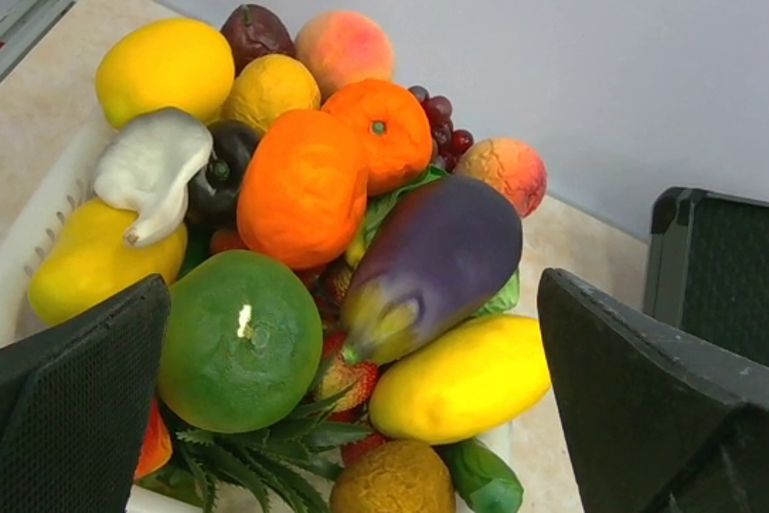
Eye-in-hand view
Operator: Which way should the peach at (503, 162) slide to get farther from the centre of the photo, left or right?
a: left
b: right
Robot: b: right
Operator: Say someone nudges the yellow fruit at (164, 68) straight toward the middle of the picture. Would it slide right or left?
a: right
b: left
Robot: a: right
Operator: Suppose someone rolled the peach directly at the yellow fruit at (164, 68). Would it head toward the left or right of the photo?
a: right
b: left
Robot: b: left
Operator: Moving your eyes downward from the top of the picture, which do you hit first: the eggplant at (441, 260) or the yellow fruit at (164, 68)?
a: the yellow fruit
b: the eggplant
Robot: a: the yellow fruit
